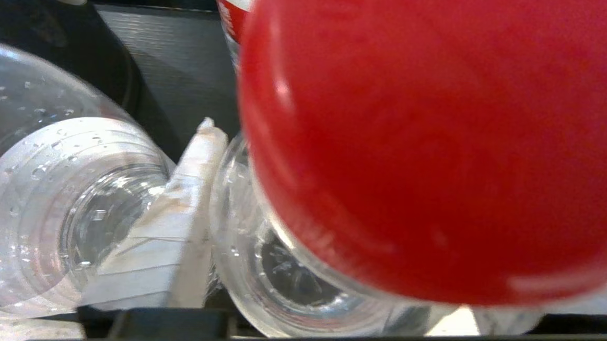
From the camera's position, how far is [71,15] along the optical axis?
181 mm

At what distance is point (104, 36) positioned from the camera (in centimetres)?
20.7

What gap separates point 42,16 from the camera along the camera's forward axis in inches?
6.47

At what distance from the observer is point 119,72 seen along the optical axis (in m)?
0.22

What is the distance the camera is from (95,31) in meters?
0.20

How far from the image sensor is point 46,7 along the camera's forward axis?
166mm

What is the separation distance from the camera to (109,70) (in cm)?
21.0

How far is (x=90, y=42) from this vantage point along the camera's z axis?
19.5 centimetres

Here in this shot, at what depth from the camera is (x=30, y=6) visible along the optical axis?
0.16m
